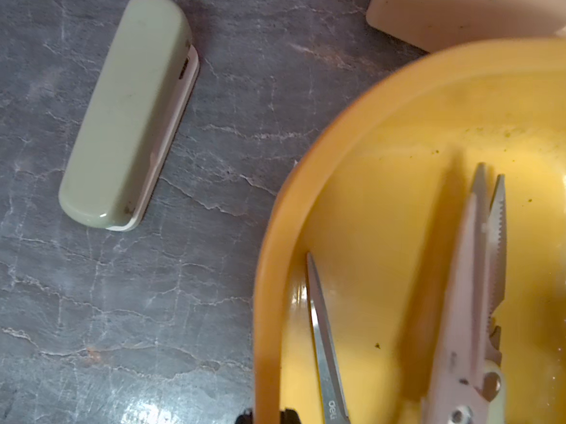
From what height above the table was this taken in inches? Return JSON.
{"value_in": 7.3}
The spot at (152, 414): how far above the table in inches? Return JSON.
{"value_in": 0.0}
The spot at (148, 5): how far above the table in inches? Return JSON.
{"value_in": 1.6}
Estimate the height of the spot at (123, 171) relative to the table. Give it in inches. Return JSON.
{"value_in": 1.5}
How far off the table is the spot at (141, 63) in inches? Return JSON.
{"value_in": 1.6}
